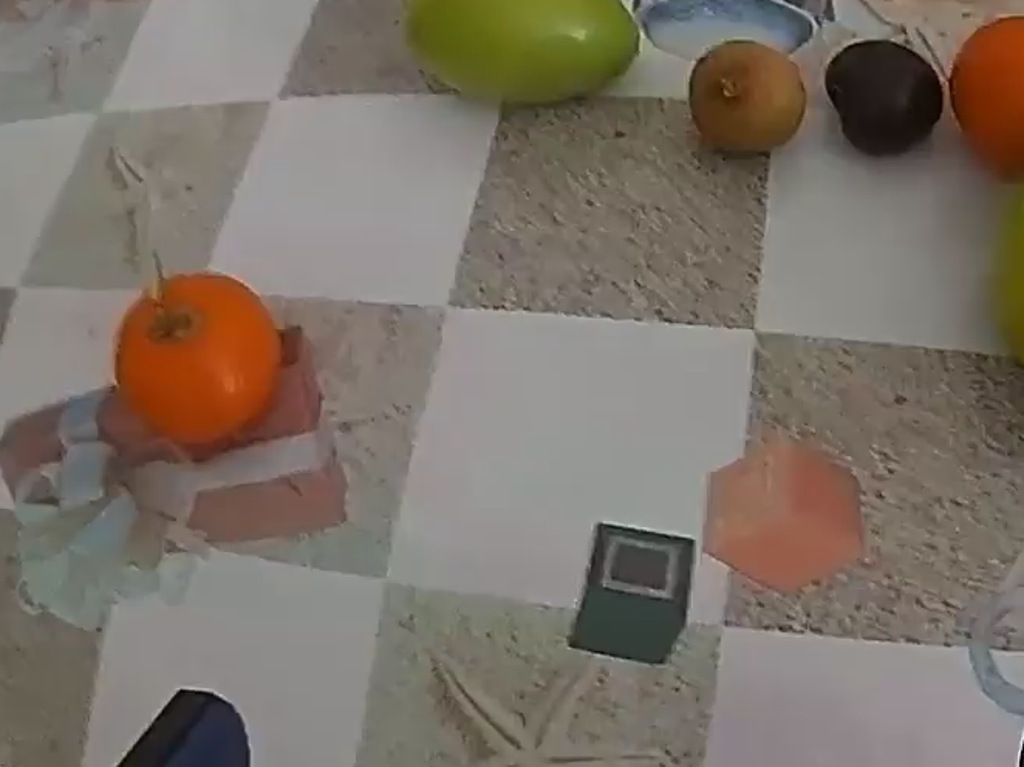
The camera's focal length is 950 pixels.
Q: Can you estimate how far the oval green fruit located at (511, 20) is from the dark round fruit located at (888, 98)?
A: 8.5 cm.
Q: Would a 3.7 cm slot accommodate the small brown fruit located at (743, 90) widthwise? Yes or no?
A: Yes.
